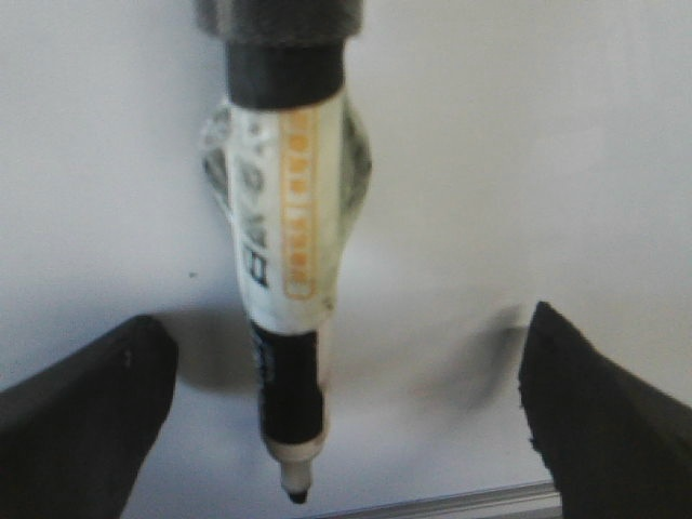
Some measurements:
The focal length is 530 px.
### How much farther from the viewer is the rail at (464, 501) than the point at (111, 77) (cm)?
roughly 7.9cm

### How much distance separates the camera from the point at (124, 376) (cm)?
roughly 9.2cm

### If I'm looking through this camera, how far away is the point at (169, 359) (cm)?
roughly 10.9cm

### Find the distance between the point at (72, 89) and the camera. Report lengths in cm.
roughly 9.4cm

### What is the depth value of the point at (626, 160) (cm)?
roughly 11.1cm

